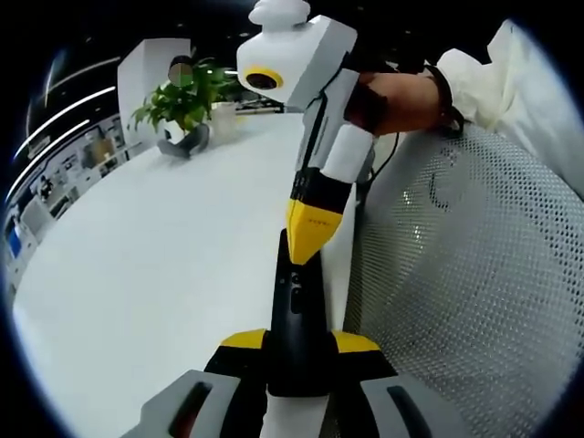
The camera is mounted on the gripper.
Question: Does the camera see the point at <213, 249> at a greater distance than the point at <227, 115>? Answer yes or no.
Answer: no

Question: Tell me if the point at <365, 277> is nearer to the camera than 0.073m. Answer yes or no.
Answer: no

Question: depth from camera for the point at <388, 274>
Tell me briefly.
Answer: Looks like 0.143m.

